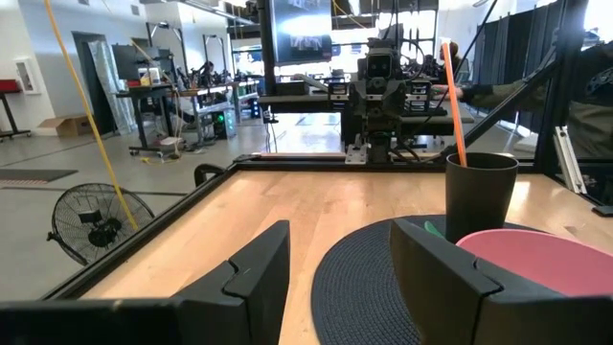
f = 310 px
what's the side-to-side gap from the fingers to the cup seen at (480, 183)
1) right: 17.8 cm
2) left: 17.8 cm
1) right: 17.8 cm
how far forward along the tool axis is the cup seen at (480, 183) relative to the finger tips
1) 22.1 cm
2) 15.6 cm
1) 22.1 cm
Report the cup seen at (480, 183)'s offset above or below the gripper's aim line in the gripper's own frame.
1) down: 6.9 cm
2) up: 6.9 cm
1) down: 6.9 cm
